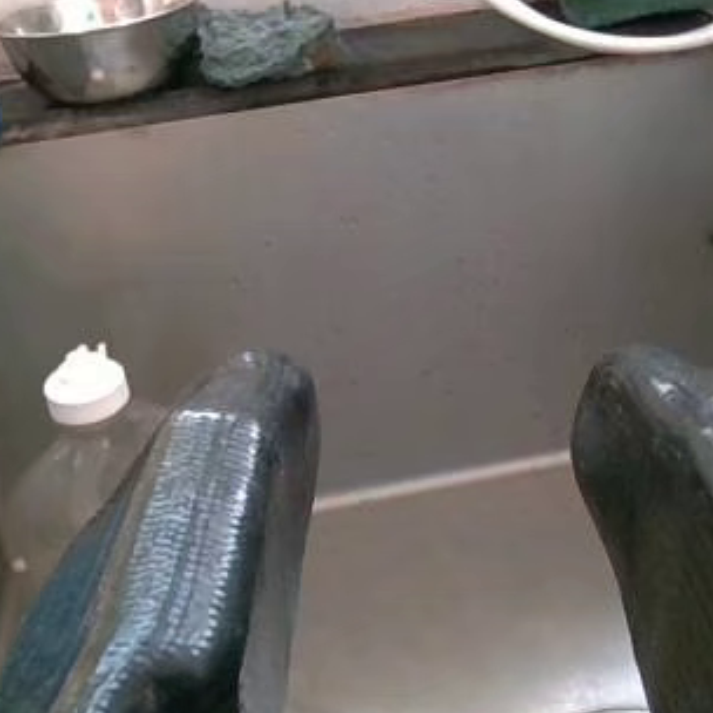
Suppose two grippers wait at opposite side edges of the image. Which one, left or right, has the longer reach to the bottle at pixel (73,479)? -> Right.
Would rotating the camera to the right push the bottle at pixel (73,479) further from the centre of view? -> Yes.
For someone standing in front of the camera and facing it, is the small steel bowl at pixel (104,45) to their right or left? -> Right.
